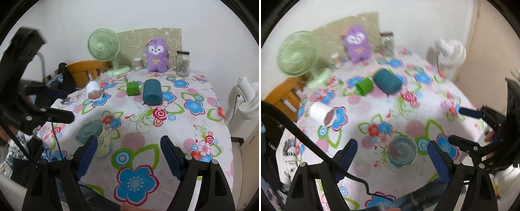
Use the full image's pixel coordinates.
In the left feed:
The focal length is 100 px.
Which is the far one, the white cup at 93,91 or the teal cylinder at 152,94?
white cup

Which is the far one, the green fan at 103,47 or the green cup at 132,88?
green fan

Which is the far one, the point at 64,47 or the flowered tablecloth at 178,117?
point at 64,47

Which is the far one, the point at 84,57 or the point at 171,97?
point at 84,57

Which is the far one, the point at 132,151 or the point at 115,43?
point at 115,43

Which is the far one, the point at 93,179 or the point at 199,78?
point at 199,78

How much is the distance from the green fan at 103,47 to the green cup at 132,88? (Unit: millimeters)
333

